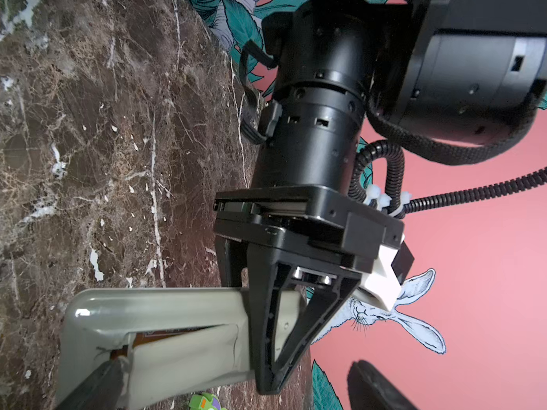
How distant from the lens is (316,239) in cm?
12.7

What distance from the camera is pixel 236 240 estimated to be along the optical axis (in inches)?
6.19

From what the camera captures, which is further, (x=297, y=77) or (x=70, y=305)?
(x=297, y=77)

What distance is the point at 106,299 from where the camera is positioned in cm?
9.9

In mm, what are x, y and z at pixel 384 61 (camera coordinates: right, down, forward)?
(59, -73, 162)

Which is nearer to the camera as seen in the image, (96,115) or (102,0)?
(96,115)

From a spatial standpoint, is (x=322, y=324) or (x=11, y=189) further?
(x=11, y=189)

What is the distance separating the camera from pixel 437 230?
0.68 metres

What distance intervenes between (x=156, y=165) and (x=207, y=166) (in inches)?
4.34

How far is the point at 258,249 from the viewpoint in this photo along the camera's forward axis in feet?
0.42

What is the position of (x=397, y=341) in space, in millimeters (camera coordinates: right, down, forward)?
(281, 298, 645)

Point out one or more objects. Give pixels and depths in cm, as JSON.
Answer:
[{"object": "remote control", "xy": [154, 309], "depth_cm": 10.8}, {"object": "little lid", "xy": [186, 351], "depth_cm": 11.2}]

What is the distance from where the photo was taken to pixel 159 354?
0.341ft

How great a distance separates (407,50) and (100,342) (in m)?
0.19

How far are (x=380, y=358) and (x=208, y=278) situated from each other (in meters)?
0.49

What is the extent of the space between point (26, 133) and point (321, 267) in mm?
272

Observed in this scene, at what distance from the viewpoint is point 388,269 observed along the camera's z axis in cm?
19.7

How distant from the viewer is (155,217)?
32.1 centimetres
